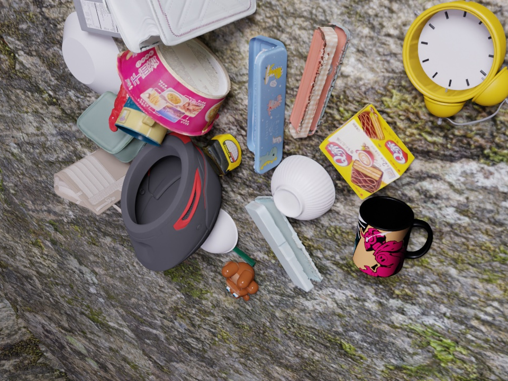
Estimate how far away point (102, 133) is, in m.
0.950
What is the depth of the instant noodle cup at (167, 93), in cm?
76.8
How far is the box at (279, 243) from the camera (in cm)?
91.6
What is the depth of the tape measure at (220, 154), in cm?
87.3
